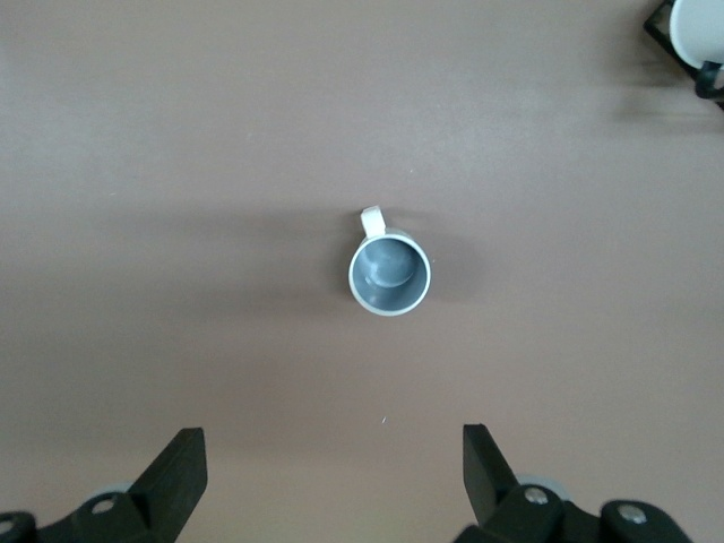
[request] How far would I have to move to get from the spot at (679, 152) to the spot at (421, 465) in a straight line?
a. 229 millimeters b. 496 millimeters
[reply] b
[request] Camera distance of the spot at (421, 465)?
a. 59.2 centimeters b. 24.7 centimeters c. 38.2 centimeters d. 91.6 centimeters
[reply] a
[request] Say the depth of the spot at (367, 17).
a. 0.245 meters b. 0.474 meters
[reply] b
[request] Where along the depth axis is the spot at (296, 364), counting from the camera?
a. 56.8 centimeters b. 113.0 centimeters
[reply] a
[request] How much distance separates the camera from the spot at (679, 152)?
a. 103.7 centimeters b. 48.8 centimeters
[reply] b
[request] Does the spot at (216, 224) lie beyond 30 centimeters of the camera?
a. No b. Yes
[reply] b
